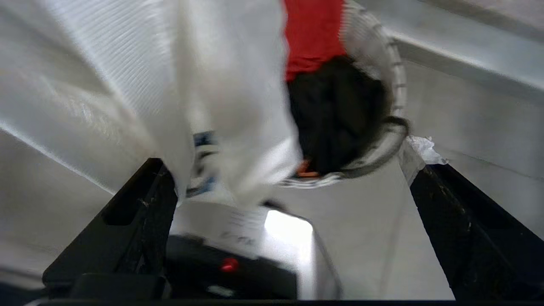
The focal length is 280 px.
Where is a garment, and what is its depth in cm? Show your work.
Position in the image: (337, 98)
Opposite edges: (327, 62), (353, 159)
Span in pixels = sqrt((353 - 327)**2 + (159 - 62)**2) = 100 px
Physical span ~ 18.2 cm
Distance from the camera = focal length * physical span / span in pixels = 280 * 18.2 / 100 = 51.0 cm
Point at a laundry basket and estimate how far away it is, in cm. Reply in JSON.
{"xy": [369, 45], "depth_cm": 53.4}
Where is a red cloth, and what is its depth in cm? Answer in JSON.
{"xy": [314, 15], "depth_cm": 44.6}
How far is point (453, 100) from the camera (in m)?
0.855
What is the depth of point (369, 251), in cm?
77.0
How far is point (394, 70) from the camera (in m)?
0.484
